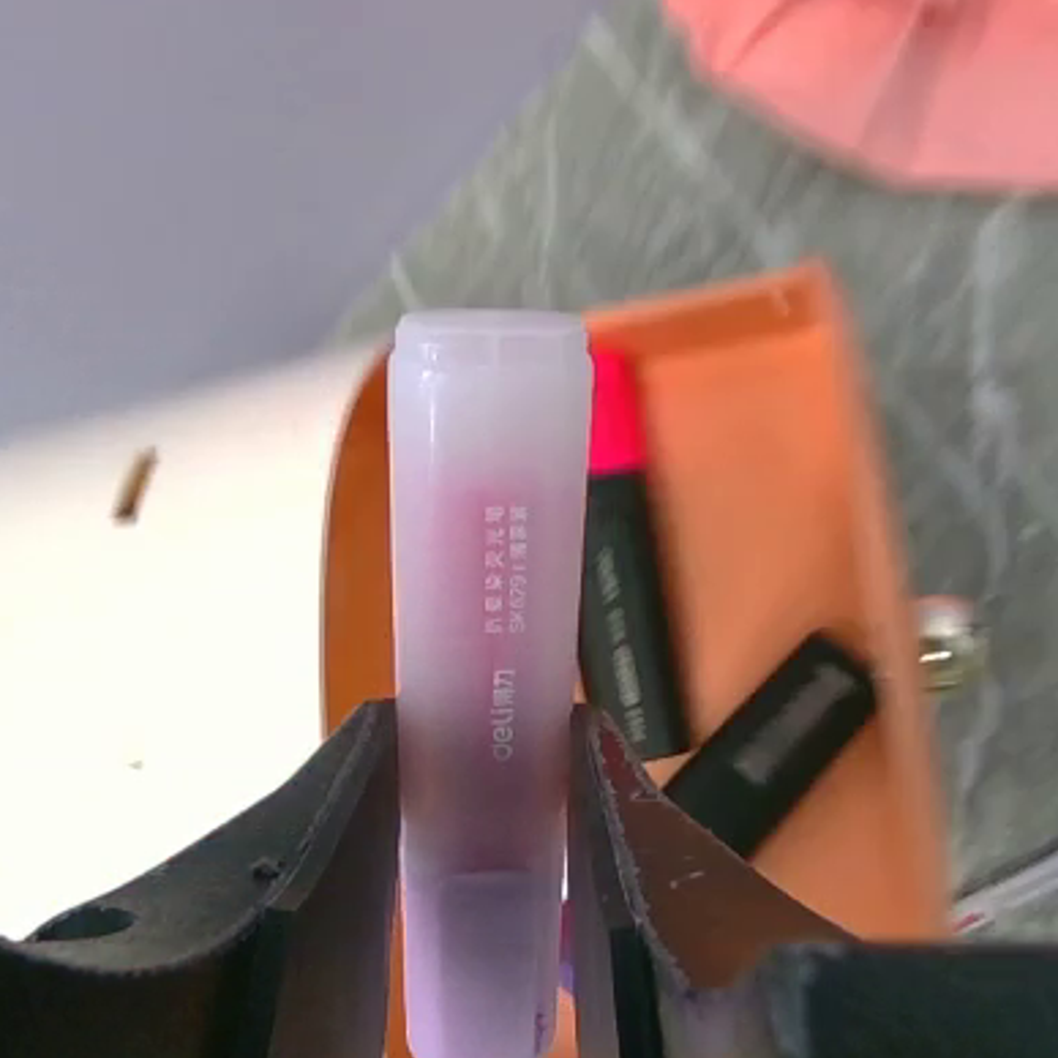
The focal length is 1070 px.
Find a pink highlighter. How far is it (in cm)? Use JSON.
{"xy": [492, 388], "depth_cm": 12.8}
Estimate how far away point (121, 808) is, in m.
0.231
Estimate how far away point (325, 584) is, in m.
0.226
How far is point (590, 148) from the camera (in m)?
0.511
